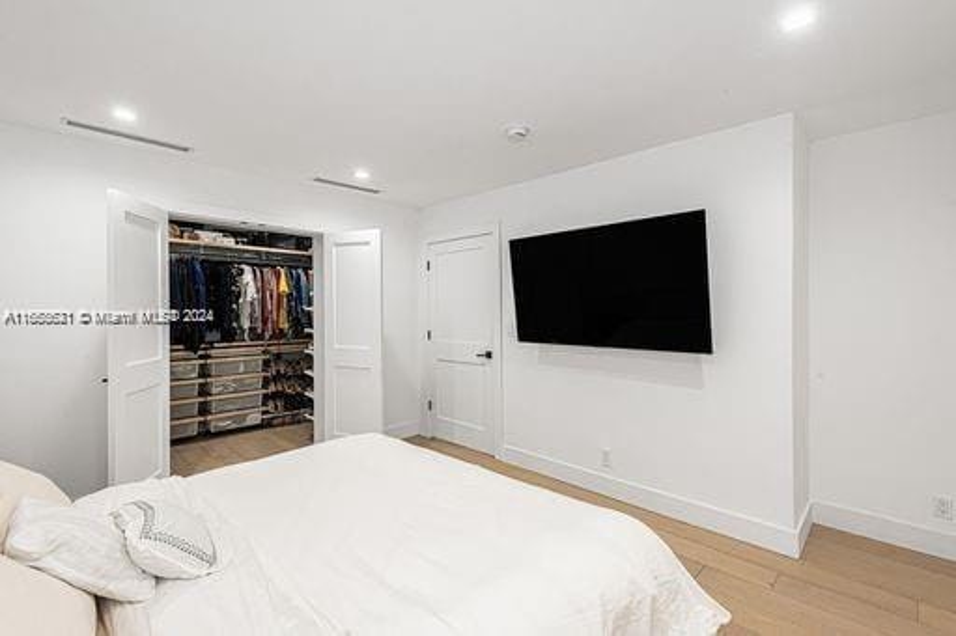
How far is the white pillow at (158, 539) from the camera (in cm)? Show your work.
Endpoints: (112, 512), (215, 570)
Physical span ≈ 31.7 cm
Span in pixels = √((215 − 112)² + (570 − 512)²) = 118 px
Focal length ≈ 450 px
Depth = focal length × physical span ÷ span in pixels = 450 × 31.7 ÷ 118 = 120.9 cm
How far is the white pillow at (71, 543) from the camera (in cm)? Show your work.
Endpoints: (10, 518), (155, 583)
Physical span ≈ 38.8 cm
Span in pixels = √((155 − 10)² + (583 − 518)²) = 159 px
Depth = focal length × physical span ÷ span in pixels = 450 × 38.8 ÷ 159 = 109.8 cm
